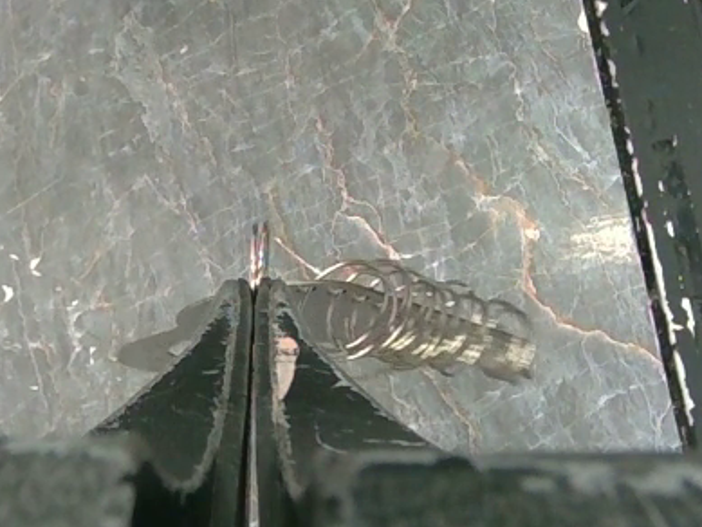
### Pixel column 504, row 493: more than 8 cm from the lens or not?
no

